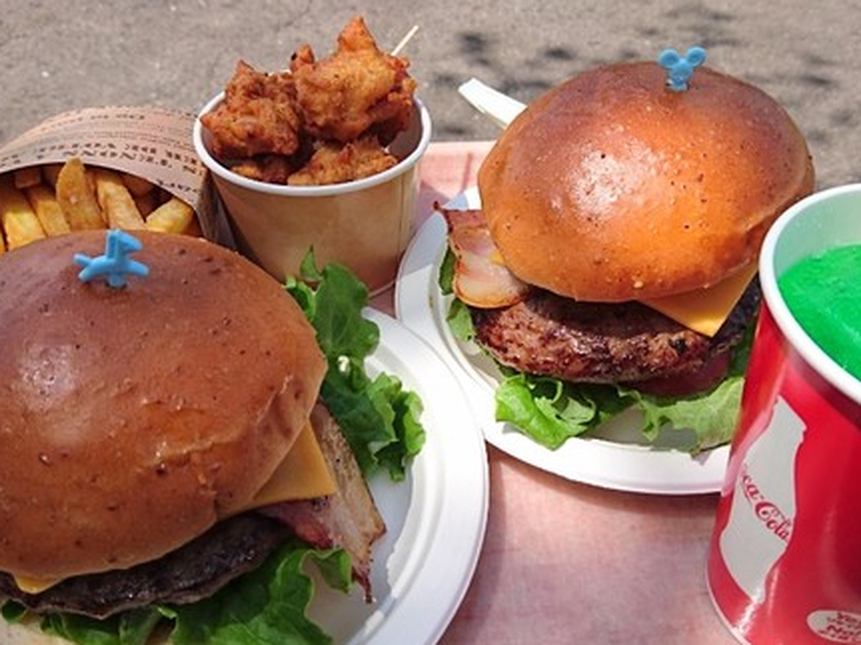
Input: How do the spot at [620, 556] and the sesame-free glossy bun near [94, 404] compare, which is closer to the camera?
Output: The sesame-free glossy bun near [94, 404]
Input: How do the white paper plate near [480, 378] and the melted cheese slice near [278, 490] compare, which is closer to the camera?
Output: The melted cheese slice
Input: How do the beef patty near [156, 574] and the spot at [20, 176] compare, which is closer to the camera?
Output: The beef patty near [156, 574]
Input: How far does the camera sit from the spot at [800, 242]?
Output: 286 mm
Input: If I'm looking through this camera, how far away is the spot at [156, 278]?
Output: 321 mm
